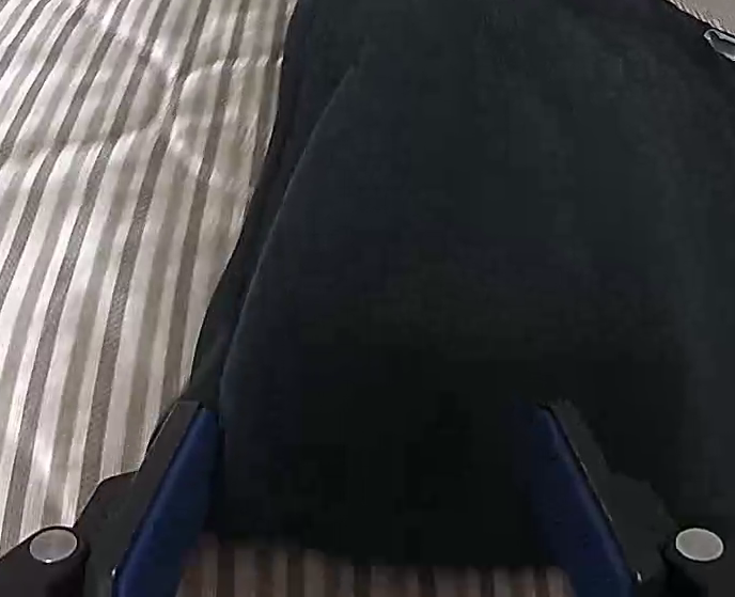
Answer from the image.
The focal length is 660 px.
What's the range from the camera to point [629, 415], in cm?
17.2 centimetres.

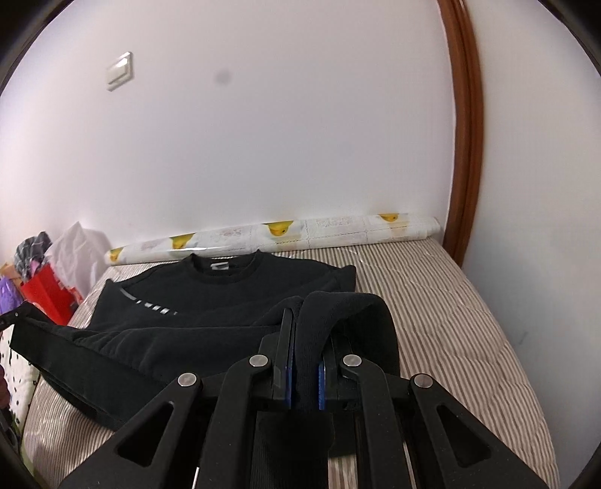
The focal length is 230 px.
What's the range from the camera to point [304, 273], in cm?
39.9 centimetres.

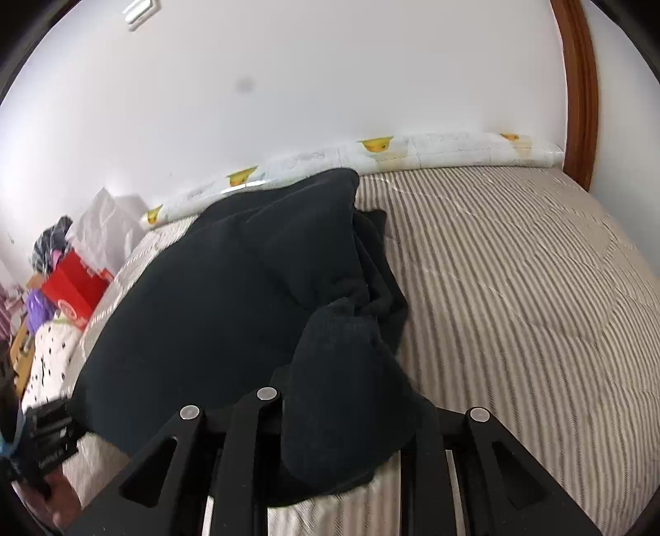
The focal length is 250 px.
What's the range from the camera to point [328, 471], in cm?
6.0 centimetres.

